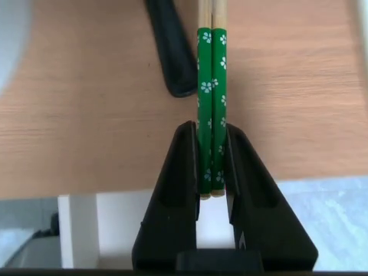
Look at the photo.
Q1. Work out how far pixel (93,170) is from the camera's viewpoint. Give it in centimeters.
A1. Somewhere near 14.4cm.

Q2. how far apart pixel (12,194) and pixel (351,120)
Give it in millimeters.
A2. Estimated: 204mm.

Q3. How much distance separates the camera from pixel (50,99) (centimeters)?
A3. I'd estimate 14.4cm.

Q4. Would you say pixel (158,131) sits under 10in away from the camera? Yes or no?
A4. yes

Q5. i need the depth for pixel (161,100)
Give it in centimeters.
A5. 14.6cm from the camera.

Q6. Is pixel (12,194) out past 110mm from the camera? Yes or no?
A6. yes

